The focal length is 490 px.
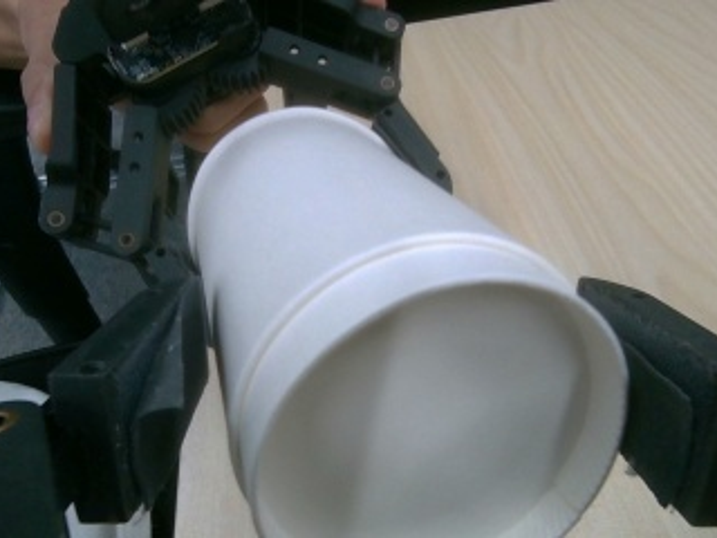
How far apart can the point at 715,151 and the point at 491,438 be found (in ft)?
1.01

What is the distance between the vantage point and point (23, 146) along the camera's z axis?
325 mm

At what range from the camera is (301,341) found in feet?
0.21

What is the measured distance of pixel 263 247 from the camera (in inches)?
3.18

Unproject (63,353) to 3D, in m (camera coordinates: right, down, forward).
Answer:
(-0.276, 0.079, 0.443)

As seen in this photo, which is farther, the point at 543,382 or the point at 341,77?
the point at 341,77

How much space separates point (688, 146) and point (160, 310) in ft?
1.09

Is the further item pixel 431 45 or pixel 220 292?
pixel 431 45

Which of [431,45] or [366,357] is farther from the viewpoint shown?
[431,45]

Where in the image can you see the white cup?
[393,370]

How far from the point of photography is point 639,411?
7.8 cm

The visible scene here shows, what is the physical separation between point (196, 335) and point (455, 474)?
4.9 centimetres

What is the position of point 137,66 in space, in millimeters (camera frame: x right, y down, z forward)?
(-74, -68, 158)

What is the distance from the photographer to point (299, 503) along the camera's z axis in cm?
7.3

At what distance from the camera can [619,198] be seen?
11.10 inches

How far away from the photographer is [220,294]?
3.36 inches

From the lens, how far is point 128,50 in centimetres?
15.8

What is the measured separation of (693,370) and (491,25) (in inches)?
15.36
